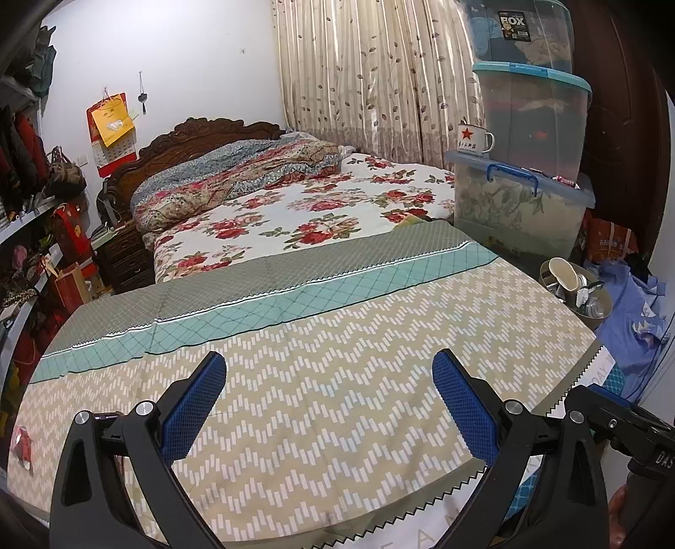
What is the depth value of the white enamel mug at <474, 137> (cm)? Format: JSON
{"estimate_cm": 56.1}
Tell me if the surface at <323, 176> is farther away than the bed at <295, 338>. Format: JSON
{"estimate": true}
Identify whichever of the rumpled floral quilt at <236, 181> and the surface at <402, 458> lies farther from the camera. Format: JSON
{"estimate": "rumpled floral quilt at <236, 181>"}
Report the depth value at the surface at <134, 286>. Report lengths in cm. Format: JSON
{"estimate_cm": 152.2}
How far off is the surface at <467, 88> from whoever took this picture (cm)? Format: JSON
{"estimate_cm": 89.7}
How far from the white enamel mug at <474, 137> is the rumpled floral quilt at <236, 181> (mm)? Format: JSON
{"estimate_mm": 1272}
